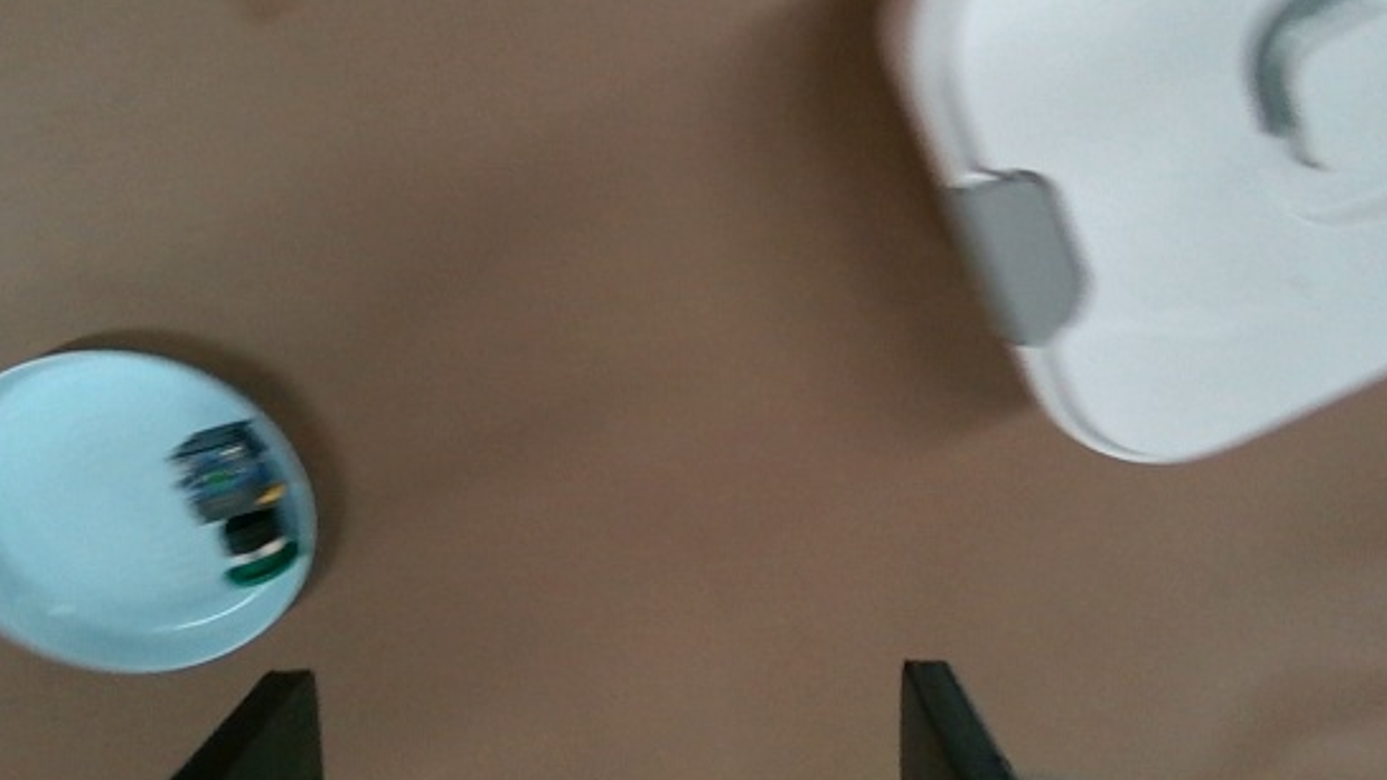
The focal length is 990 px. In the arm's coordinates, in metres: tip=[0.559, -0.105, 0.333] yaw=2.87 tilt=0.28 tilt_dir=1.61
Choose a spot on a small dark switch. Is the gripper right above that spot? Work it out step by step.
Small dark switch: at (237, 499)
Spot straight below the gripper: (596, 199)
Error right in the picture ≈ -0.182 m
Error up in the picture ≈ -0.136 m
Picture right, in the arm's axes = (cos(yaw), sin(yaw)) = (cos(2.87), sin(2.87)) = (-0.963, 0.268)
Picture up, in the arm's axes = (-sin(yaw), cos(yaw)) = (-0.268, -0.963)
Move = error right × picture right + error up × picture up = -0.182 × (-0.963, 0.268) + (-0.136) × (-0.268, -0.963) = (0.212, 0.082) m
Target = tip + move = (0.559, -0.105) + (0.212, 0.082) = (0.771, -0.023) m
Distance to move = √(0.212² + 0.082²) = 0.227 m
Lined up (within 0.02 m)? 0.227 ≥ 0.02, so no
